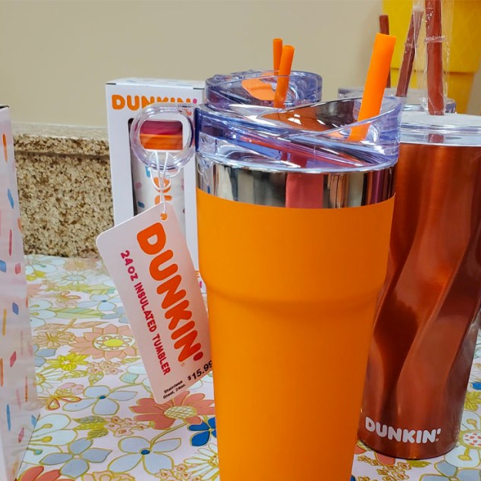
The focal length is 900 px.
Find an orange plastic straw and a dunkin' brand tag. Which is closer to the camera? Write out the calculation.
Orange plastic straw: pixel (375, 82), depth ≈ 40.7 cm
Dunkin' brand tag: pixel (160, 298), depth ≈ 45.3 cm
Depths: 40.7 < 45.3
Answer: orange plastic straw
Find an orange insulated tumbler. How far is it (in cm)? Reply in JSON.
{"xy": [290, 303], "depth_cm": 40.3}
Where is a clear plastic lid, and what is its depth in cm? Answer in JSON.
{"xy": [300, 137], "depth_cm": 39.0}
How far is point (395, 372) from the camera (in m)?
0.52
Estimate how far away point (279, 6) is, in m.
0.82
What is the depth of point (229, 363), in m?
0.43
